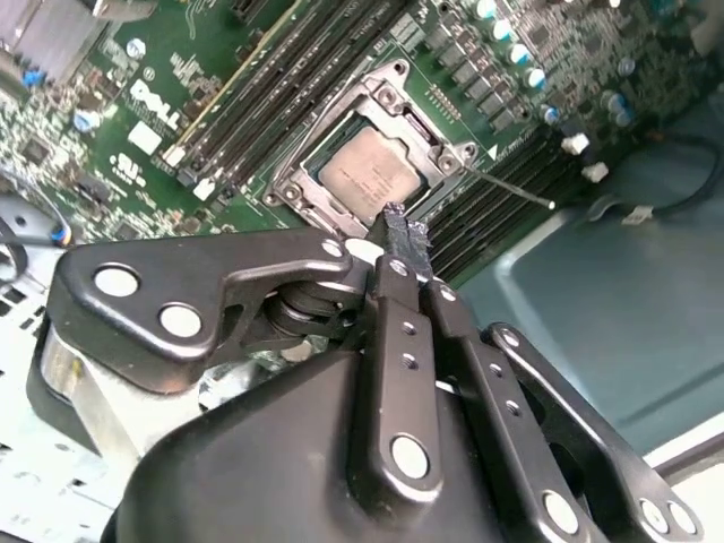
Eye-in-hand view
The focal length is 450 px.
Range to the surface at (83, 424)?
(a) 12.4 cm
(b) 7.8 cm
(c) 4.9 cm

b

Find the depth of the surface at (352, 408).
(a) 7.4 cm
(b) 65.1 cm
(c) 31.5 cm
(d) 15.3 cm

a

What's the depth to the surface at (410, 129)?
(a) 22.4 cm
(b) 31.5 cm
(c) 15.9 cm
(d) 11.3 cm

a

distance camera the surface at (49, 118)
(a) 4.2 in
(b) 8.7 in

b

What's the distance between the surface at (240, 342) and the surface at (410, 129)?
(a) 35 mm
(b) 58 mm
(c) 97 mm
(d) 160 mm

d

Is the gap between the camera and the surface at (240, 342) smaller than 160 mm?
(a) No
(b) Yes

b

